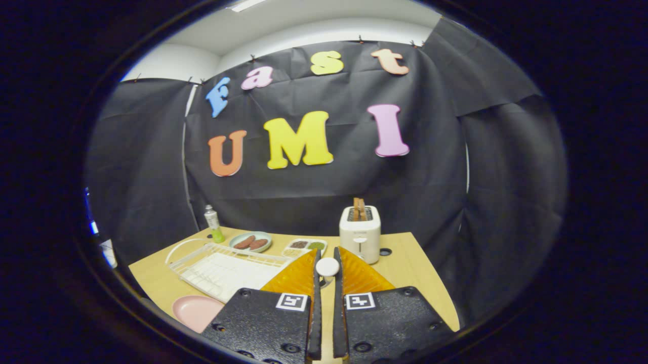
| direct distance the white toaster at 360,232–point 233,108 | 36.7 inches |
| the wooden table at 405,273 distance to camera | 14.5 inches |
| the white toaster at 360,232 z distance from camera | 16.9 inches |
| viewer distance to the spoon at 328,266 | 3.7 inches |
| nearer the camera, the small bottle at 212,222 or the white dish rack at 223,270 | the white dish rack |
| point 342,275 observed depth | 3.5 inches |
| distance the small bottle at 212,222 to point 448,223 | 44.5 inches |
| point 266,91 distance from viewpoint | 25.6 inches |
